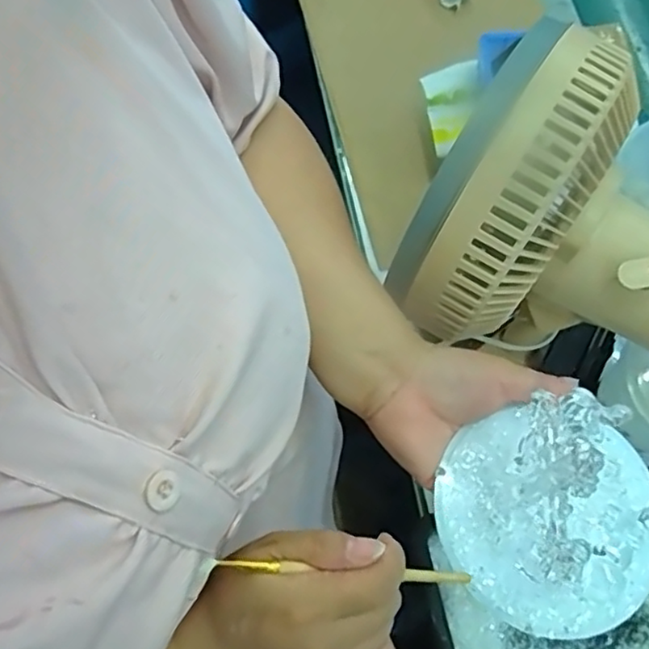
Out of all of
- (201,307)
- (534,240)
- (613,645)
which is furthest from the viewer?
(613,645)

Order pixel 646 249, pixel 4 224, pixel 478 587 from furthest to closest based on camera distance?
pixel 646 249 → pixel 478 587 → pixel 4 224

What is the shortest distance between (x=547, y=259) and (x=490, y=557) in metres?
0.221

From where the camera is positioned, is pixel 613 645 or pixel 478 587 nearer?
pixel 478 587

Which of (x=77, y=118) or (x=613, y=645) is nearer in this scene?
(x=77, y=118)

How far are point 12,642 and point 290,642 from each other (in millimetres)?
124

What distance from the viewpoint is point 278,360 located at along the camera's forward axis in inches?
10.98

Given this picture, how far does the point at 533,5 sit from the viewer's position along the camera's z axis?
0.808 meters

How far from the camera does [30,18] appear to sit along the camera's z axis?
203mm

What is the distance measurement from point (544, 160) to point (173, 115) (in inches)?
12.08

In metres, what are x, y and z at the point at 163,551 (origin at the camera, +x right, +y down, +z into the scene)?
(-0.061, 0.086, 0.242)

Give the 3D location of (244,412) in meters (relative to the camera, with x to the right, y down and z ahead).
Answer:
(-0.033, 0.037, 0.265)

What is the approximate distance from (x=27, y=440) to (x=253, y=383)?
0.294 ft

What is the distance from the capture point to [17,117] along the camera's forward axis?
20.2cm

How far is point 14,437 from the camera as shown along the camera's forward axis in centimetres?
20.3

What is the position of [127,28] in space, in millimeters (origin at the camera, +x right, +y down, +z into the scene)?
(-71, -108, 234)

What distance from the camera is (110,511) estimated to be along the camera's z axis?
223 millimetres

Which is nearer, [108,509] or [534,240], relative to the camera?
[108,509]

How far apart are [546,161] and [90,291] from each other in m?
0.356

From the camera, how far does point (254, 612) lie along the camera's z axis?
0.292 metres

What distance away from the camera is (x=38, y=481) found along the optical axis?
209 mm

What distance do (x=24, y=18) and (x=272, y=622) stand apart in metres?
0.255

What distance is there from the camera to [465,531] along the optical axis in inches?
13.93
